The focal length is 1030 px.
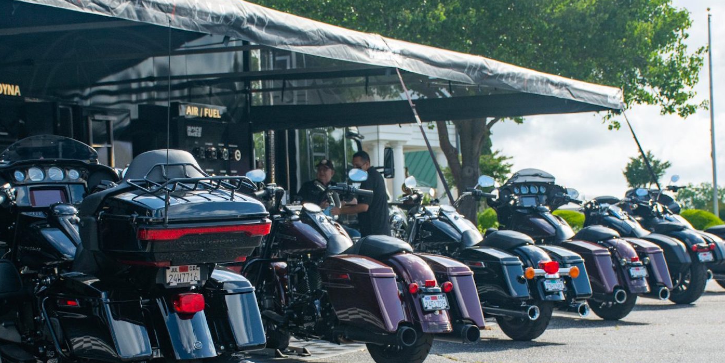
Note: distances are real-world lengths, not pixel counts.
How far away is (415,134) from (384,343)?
1239 inches

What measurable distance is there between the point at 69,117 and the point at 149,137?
1.16 m

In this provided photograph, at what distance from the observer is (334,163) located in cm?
1465

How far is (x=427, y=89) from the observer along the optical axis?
15663mm

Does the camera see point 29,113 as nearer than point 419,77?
Yes

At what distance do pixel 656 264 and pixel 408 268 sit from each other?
464 centimetres

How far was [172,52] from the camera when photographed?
40.0 feet

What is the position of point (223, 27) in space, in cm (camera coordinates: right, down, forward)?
(-114, -125, 840)

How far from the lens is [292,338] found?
9585 mm

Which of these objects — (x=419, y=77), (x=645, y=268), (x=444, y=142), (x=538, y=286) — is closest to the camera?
(x=538, y=286)

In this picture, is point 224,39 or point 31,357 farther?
point 224,39

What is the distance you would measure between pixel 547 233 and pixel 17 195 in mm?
5743

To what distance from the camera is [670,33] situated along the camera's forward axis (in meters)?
27.6

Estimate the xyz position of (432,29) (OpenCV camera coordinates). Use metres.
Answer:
(1.71, -3.72, 25.43)

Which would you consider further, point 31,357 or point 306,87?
point 306,87

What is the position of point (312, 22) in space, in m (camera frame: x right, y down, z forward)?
(-0.47, -1.48, 9.61)

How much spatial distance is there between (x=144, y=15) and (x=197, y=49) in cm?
437

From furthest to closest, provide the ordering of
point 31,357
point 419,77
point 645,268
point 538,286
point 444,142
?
point 444,142
point 419,77
point 645,268
point 538,286
point 31,357

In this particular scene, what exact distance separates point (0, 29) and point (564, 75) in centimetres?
1862

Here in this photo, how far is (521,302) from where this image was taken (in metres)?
8.84

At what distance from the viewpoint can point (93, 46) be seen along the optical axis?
10826mm

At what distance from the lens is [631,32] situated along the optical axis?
1028 inches

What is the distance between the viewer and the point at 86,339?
5.22 meters
